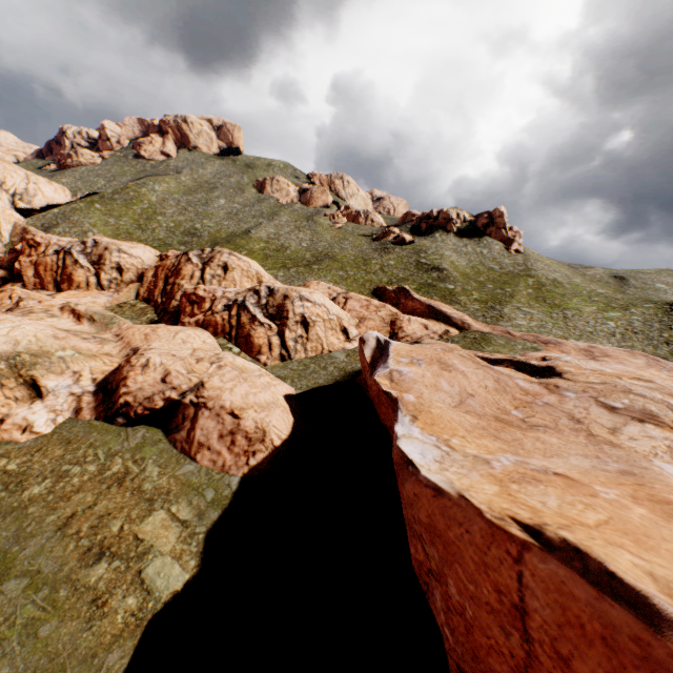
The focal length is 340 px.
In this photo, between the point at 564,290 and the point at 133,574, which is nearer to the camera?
the point at 133,574

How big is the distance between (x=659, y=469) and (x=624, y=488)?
4116 millimetres

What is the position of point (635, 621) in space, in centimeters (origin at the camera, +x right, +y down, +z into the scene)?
(516, 492, 580)

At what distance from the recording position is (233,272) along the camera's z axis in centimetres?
4391

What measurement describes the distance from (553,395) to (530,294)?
122ft

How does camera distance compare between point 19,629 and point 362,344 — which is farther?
point 362,344

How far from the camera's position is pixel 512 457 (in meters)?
11.9

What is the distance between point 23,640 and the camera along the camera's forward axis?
12375mm

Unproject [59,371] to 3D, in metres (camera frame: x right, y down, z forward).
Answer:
(-19.94, 2.54, 24.22)

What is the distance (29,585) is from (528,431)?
2244 centimetres

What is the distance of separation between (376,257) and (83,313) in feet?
159

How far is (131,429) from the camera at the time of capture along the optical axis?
883 inches

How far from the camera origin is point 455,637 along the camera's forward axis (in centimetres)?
908

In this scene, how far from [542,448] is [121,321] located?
128ft

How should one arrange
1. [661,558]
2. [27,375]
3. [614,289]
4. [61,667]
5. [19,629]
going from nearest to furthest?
1. [661,558]
2. [61,667]
3. [19,629]
4. [27,375]
5. [614,289]

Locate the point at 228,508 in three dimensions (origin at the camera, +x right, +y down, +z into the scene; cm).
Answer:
(-567, 905, 1770)

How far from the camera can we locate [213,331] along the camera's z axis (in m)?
33.6

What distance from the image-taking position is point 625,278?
70812 mm

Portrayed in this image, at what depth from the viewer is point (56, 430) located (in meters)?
22.0

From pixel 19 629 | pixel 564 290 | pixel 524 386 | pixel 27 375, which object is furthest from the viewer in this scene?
pixel 564 290

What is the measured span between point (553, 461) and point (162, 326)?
33535mm

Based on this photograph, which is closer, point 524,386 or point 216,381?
point 524,386

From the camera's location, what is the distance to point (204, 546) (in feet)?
51.9
